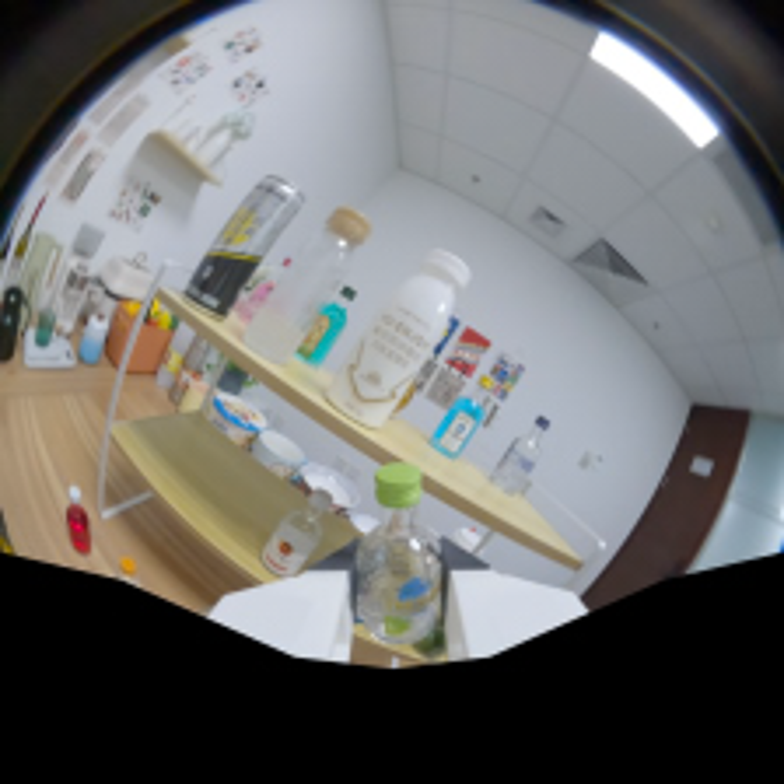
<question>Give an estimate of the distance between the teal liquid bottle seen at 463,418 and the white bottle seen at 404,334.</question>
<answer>142mm</answer>
